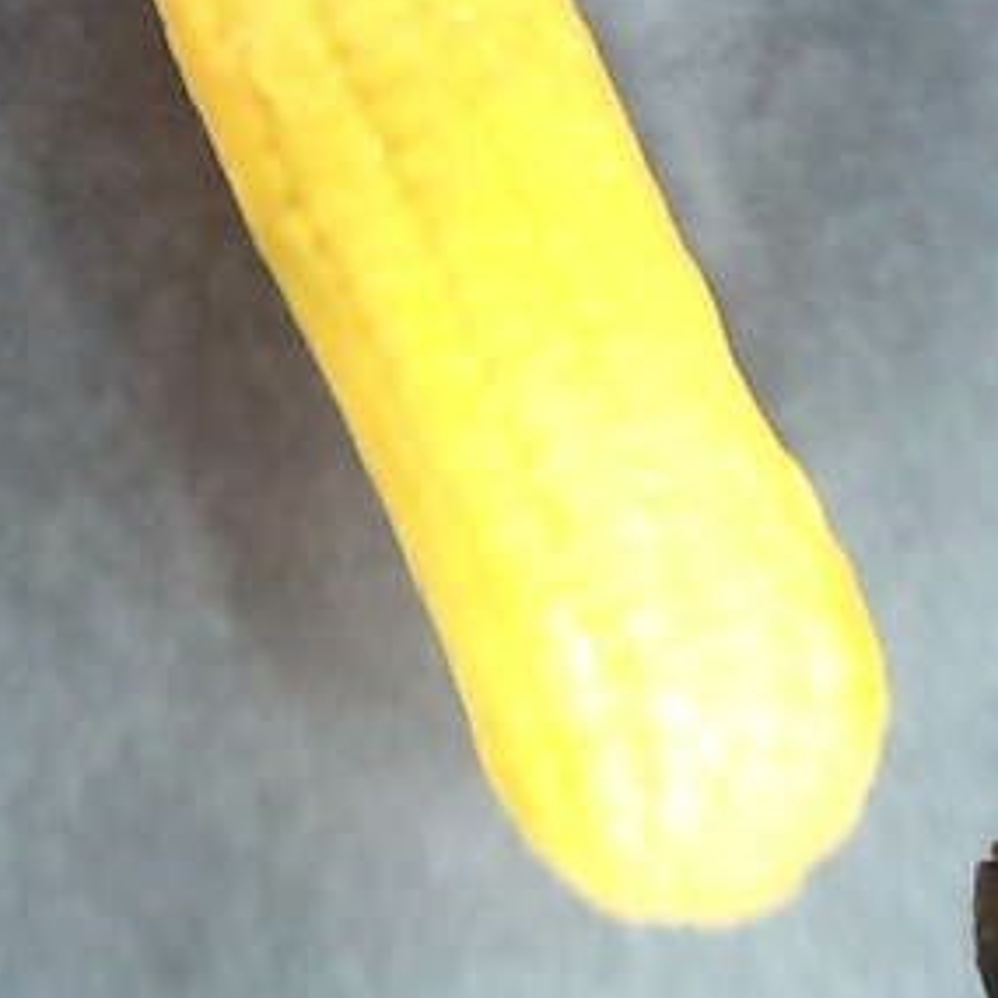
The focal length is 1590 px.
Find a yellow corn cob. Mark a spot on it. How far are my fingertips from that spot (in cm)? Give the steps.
Where the fingertips would meet: pixel (445, 904), depth ≈ 13.3 cm
Yellow corn cob: pixel (509, 337), depth ≈ 15.4 cm
Ahead = object depth - fingertip depth = 15.4 - 13.3 = 2.1 cm
Right of the fingertips ≈ 0.6 cm
Down from the fingertips ≈ -5.1 cm
Distance = √(ahead² + right² + down²) = √(2.1² + 0.6² + (-5.1)²) = 5.5 cm
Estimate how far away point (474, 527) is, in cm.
15.9
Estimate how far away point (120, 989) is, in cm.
20.3
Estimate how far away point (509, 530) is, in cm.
15.7
